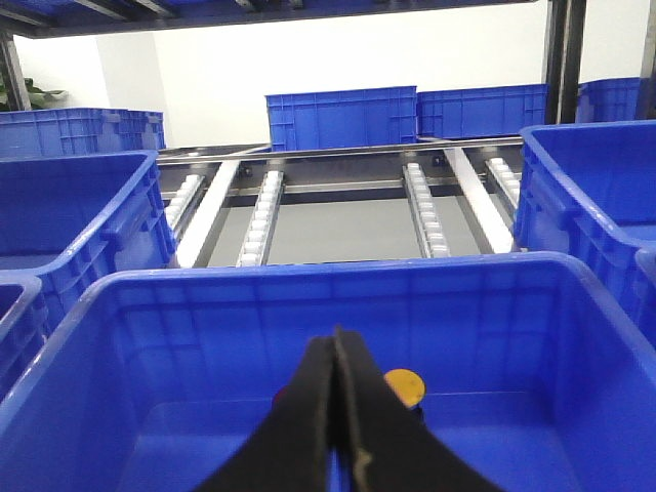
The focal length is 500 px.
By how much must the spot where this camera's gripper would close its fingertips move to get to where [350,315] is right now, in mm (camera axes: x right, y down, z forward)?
(20, 44, 354)

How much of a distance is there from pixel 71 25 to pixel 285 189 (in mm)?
1430

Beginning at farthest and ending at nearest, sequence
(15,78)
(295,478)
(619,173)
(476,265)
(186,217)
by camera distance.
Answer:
1. (15,78)
2. (186,217)
3. (619,173)
4. (476,265)
5. (295,478)

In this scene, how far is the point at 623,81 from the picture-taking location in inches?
69.44

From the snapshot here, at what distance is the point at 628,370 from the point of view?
34.6 cm

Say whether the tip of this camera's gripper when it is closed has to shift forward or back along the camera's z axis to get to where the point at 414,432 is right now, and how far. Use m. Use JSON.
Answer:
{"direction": "back", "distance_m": 0.041}

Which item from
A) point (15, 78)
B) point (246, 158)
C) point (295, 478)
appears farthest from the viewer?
point (15, 78)

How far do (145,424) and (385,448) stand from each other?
50.5 cm

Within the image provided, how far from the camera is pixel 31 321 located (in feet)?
1.44

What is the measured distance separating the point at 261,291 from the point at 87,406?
6.62 inches

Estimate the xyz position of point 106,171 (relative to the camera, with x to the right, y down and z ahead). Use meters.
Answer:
(-0.330, -0.094, 0.765)

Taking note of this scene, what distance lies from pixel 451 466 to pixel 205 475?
0.46 meters

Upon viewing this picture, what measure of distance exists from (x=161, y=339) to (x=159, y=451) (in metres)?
0.11

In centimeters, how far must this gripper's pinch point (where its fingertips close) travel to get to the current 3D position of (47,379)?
33.0

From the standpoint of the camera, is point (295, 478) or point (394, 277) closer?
point (295, 478)

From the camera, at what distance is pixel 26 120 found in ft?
4.76

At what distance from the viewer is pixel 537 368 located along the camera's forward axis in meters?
0.49

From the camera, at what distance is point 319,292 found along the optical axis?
459mm

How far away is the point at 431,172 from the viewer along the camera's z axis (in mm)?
1119

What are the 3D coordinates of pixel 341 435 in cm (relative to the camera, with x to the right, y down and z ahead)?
(0.3, 3.7, 9.4)

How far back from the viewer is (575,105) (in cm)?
189.6

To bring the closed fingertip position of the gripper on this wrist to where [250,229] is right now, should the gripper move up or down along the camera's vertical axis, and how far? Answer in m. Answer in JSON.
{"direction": "up", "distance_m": 0.041}

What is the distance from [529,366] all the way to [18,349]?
460mm

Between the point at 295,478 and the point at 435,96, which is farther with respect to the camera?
the point at 435,96

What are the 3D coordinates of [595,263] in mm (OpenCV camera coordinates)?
(278, 30, 523)

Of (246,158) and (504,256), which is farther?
(246,158)

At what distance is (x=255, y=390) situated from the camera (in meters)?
0.52
